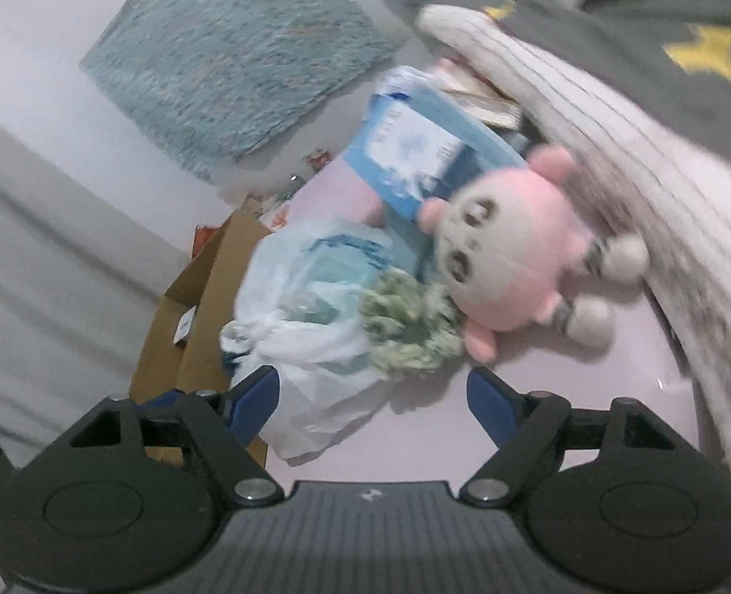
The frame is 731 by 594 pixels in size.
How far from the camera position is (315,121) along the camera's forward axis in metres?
1.859

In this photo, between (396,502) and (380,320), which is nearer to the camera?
(396,502)

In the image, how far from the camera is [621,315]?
20.9 cm

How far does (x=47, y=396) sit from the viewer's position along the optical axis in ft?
3.992

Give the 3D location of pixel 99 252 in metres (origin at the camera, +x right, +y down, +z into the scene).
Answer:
(-1.363, -0.218, 1.682)

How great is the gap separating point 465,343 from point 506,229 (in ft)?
0.304

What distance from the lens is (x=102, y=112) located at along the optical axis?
1680mm

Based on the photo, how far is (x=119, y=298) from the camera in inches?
66.62

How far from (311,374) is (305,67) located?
5.797 ft

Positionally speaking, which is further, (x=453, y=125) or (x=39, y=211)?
(x=39, y=211)

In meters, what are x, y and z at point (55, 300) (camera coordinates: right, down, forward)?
(-1.430, 0.030, 1.409)

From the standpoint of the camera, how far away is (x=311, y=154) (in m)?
1.996

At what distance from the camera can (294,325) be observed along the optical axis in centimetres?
33.4

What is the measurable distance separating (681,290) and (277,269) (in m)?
0.335

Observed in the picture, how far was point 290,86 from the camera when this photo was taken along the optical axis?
1.712 meters

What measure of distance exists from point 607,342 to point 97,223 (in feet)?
6.770

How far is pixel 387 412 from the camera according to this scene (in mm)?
330

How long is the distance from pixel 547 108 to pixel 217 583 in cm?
31.9

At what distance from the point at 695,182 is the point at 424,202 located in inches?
7.73

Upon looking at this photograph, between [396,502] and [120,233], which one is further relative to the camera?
[120,233]

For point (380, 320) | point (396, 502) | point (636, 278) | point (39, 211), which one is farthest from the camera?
point (39, 211)

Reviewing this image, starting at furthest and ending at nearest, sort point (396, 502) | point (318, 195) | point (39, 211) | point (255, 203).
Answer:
point (255, 203) → point (39, 211) → point (318, 195) → point (396, 502)

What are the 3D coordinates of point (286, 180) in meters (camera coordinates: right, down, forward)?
(-0.444, -0.650, 2.116)
